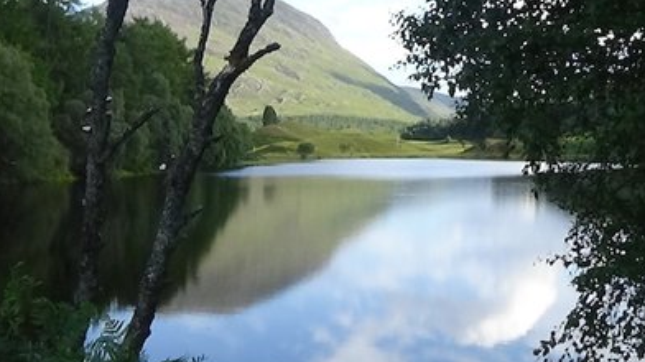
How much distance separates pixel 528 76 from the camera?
8821 millimetres

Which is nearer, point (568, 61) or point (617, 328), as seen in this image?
point (568, 61)

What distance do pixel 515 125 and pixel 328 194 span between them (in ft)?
188

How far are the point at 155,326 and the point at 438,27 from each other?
15208mm

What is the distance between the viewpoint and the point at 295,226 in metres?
45.6

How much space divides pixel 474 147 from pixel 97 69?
586 centimetres

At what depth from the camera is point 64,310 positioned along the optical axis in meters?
5.17

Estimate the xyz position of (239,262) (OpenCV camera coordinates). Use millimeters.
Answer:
(-3290, 3219, 33871)

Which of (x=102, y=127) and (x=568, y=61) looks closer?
(x=568, y=61)

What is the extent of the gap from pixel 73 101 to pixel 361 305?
177 feet

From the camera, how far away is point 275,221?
4767 centimetres

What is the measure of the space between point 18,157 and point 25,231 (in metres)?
29.2

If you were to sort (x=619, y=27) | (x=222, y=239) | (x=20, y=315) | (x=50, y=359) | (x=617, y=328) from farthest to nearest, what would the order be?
(x=222, y=239), (x=617, y=328), (x=619, y=27), (x=20, y=315), (x=50, y=359)

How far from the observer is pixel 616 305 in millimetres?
12403

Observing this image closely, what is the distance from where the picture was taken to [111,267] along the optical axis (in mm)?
31217

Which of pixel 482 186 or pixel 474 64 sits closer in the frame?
pixel 474 64

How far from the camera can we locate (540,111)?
349 inches

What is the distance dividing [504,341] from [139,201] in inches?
1458

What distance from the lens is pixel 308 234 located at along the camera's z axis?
42421mm

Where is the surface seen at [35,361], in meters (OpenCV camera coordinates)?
(-1.44, 0.91, 4.28)

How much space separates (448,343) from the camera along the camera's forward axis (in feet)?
76.4

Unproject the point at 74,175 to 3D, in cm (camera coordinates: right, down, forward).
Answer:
(-2289, -53, 7870)

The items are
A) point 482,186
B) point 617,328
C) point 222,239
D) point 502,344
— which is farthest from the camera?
point 482,186
